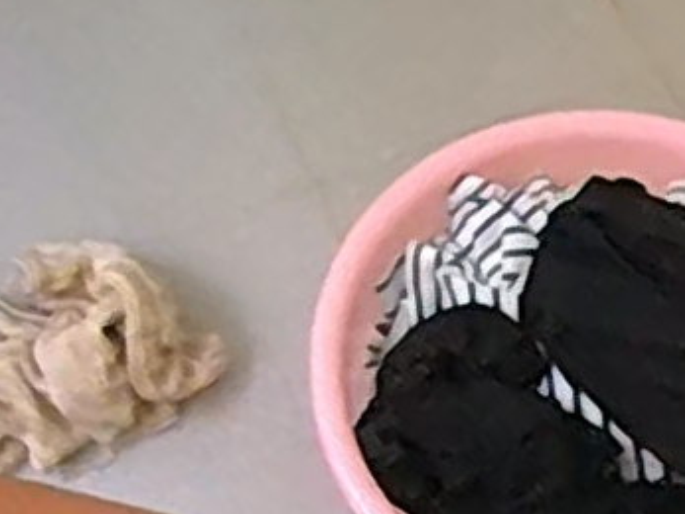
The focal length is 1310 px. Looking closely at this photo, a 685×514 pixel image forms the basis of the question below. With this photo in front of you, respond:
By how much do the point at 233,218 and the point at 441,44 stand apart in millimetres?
233

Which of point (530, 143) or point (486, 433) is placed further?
point (530, 143)

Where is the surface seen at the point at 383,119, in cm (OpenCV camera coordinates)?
(3.5, -11.7, 111.7)

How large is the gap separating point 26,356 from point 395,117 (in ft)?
1.30

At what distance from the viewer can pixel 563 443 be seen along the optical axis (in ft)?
2.61

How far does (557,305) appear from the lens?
80.1 centimetres

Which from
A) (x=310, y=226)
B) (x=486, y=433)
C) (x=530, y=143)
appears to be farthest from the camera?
(x=310, y=226)

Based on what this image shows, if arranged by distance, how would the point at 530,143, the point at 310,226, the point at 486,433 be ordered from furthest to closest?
1. the point at 310,226
2. the point at 530,143
3. the point at 486,433

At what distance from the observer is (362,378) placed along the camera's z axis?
2.819 feet

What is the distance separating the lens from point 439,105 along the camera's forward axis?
112.2 cm

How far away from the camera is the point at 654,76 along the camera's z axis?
1.13 metres

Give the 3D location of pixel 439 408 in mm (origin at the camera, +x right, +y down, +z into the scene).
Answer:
(59, 92, 794)

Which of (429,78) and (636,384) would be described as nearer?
(636,384)

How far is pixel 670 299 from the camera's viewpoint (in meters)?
0.80

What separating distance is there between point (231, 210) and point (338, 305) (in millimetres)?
337

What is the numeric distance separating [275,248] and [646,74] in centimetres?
35.5

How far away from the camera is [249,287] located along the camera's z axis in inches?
44.20

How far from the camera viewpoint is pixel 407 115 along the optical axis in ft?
3.67

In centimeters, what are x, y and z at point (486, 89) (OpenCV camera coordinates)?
(12.4, -14.4, 113.1)

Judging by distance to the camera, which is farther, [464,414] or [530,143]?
[530,143]

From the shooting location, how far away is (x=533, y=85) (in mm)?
1137

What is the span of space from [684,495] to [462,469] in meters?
0.14

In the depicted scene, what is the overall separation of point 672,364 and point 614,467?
0.236 feet
